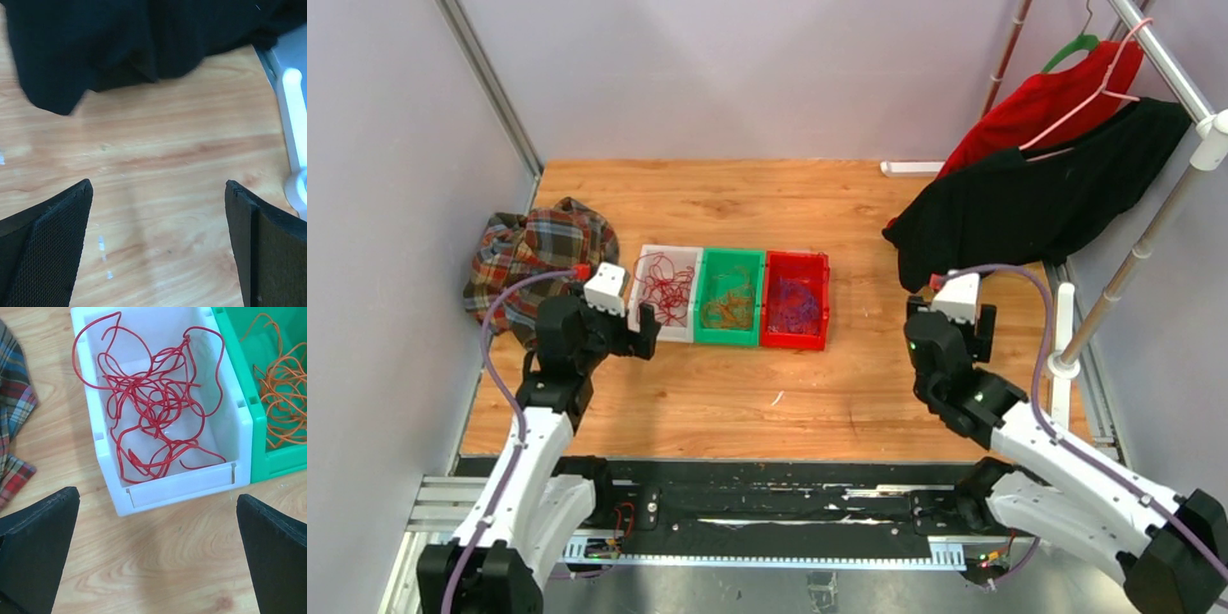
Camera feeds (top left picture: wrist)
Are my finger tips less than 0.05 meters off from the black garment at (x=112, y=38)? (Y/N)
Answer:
N
